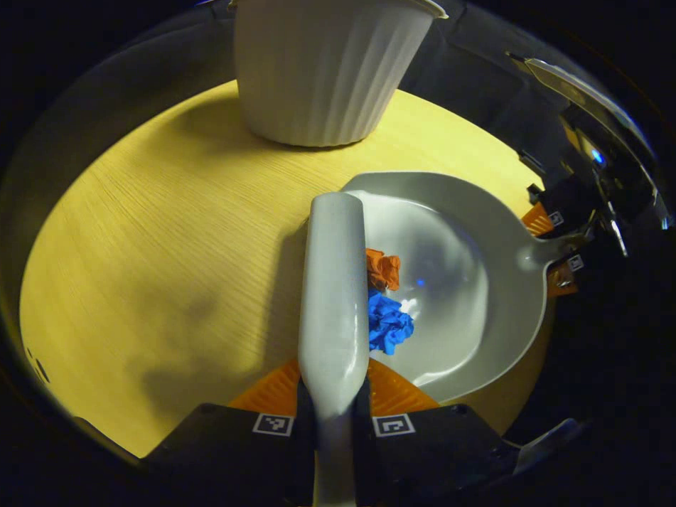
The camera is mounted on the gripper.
- depth to the grey broom at pixel 334,281: 12 cm.
- the round desktop at pixel 161,245 distance from viewpoint: 16 cm.
- the point at 182,229 distance to camera: 17 cm.
- the point at 208,341 depth value: 14 cm.
- the point at 386,274 camera range: 16 cm.
- camera-to-point at 423,104 distance: 33 cm.
- camera-to-point at 264,259 distance: 18 cm.
- dist the grey broom at pixel 334,281 to the round desktop at pixel 161,245: 16 cm.
